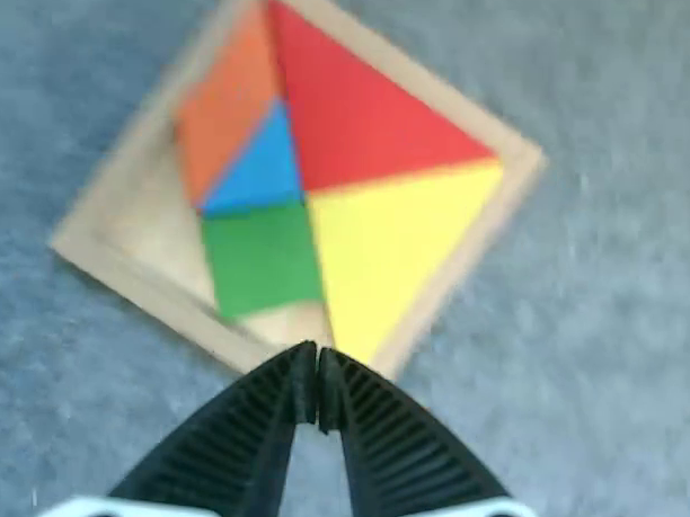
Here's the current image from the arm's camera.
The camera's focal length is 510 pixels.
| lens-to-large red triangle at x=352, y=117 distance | 171 mm |
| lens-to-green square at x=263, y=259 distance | 170 mm |
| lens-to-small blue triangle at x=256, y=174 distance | 170 mm |
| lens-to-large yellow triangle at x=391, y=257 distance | 173 mm |
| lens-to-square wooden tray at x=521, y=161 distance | 175 mm |
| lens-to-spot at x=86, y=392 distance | 179 mm |
